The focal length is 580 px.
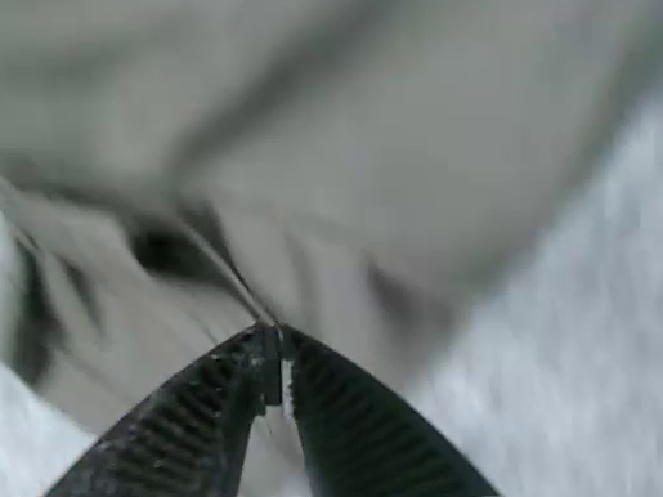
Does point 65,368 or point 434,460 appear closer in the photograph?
point 434,460

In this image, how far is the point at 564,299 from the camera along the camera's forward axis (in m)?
0.178

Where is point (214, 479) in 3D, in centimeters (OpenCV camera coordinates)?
(-1.8, 3.5, 8.9)

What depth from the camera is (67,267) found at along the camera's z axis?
0.538ft

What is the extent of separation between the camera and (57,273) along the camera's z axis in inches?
6.47

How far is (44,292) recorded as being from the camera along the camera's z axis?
6.57 inches

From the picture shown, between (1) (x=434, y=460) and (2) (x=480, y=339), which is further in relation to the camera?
(2) (x=480, y=339)

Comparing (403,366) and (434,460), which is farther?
(403,366)

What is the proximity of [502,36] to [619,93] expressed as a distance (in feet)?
0.118

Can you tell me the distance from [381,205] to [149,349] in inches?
3.10

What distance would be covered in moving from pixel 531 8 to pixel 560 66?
0.017 metres

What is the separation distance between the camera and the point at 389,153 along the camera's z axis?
6.19 inches

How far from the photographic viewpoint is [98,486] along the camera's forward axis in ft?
0.276

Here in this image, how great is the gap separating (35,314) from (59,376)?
0.070 feet

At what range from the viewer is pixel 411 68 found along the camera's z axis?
156 millimetres

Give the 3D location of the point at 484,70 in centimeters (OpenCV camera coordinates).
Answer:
(4.1, -4.8, 15.9)

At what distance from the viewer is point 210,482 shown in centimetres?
8.8

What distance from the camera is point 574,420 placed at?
0.623 ft

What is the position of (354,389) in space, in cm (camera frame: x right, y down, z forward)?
(0.4, 2.7, 11.1)

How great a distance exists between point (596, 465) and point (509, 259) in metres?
0.080

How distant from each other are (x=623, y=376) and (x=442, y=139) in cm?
9.6
